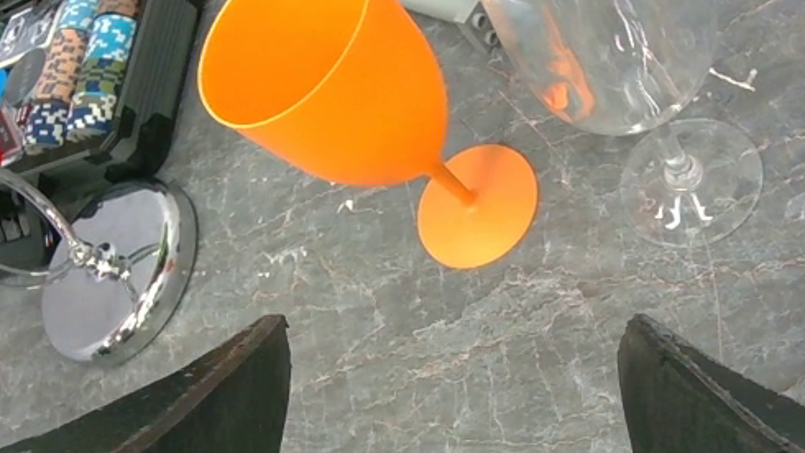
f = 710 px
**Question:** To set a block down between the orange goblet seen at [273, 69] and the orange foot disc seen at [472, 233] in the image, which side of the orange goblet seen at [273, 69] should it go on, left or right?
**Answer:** Right.

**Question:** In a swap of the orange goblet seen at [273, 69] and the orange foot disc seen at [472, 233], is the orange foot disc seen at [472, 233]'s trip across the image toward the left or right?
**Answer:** Left.

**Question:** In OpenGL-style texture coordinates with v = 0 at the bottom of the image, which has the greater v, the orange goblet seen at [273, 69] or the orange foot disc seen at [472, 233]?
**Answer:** The orange goblet.

